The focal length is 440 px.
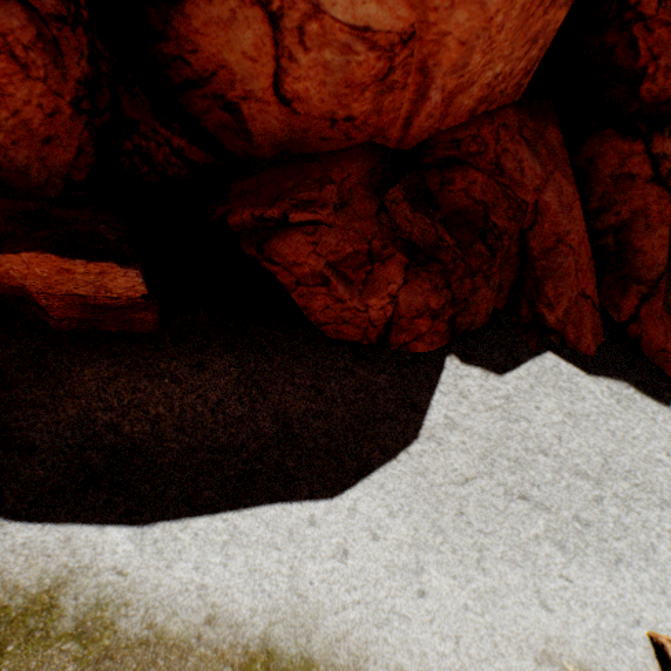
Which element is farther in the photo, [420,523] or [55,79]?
[55,79]

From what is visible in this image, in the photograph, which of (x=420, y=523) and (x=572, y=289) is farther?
(x=572, y=289)

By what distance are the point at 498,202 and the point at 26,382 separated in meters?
12.0

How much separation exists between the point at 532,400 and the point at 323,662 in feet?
26.8

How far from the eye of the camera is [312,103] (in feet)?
41.7

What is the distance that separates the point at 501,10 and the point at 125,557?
15.0 m

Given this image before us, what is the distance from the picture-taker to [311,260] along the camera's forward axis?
1068 centimetres

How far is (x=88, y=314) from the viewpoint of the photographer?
7.82 m

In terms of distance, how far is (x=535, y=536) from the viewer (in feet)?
30.6

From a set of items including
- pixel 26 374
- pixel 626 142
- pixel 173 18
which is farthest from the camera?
pixel 626 142

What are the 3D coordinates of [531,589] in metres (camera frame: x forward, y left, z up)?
(8.49, -3.74, -4.90)

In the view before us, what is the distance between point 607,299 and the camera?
1645 cm

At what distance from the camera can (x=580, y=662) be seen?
7.82 metres

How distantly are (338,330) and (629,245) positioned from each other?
1251 centimetres

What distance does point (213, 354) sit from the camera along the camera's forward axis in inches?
368

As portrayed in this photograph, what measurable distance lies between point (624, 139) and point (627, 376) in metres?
8.70

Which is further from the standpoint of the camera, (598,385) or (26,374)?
(598,385)

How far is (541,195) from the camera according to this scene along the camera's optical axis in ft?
44.6

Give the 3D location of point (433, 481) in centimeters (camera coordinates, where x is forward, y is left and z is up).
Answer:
(936, -206, -313)

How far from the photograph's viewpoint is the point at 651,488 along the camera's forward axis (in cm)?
1198

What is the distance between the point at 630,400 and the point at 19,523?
15.8 metres

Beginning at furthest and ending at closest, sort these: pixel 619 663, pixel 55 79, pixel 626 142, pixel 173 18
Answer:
1. pixel 626 142
2. pixel 173 18
3. pixel 55 79
4. pixel 619 663

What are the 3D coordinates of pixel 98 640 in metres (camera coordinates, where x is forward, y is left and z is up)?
(5.93, 3.41, -4.38)
